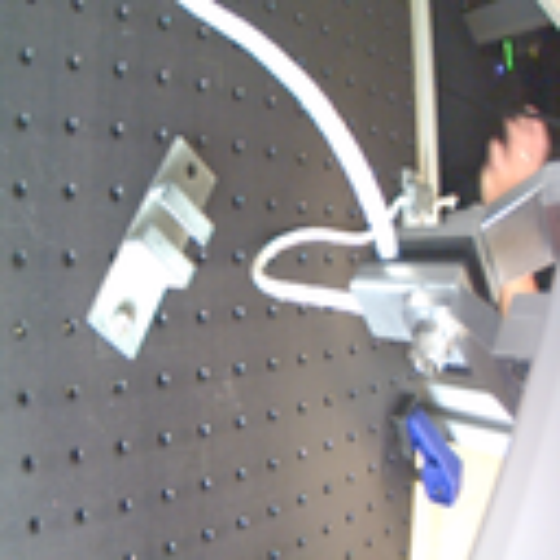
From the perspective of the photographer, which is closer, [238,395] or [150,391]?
[150,391]

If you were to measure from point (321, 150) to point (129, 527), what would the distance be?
21.4 cm

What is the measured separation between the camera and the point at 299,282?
0.984 ft

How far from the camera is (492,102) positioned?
19.53 inches

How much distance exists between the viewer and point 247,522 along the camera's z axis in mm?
279

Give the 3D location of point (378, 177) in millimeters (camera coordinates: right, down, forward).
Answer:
(77, -61, 348)

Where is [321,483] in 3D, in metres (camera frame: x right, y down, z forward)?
(0.031, 0.106, 0.318)

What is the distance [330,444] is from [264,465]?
0.059 m

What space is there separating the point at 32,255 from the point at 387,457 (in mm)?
288

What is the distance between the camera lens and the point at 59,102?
20.3cm

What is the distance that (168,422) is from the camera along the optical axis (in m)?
0.244

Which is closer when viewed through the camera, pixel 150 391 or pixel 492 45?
pixel 150 391

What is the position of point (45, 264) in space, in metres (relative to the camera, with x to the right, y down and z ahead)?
(-0.109, -0.007, 0.202)

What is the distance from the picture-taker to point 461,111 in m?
0.448

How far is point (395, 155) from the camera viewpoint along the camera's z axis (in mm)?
362

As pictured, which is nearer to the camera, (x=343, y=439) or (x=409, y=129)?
(x=343, y=439)

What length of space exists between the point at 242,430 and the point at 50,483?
0.115 m

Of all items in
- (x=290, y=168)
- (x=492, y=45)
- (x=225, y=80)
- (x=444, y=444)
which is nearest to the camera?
(x=225, y=80)

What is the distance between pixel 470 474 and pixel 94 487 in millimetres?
365

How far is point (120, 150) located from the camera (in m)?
0.223

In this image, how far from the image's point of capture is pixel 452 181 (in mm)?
435

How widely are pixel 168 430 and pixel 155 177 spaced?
10.2cm

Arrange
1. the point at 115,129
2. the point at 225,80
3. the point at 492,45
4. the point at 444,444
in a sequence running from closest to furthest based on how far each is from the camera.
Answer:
the point at 115,129 → the point at 225,80 → the point at 444,444 → the point at 492,45
